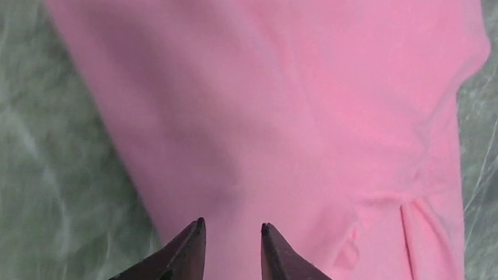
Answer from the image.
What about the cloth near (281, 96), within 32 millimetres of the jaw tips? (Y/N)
N.
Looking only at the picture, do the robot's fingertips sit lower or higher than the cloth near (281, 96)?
Lower.
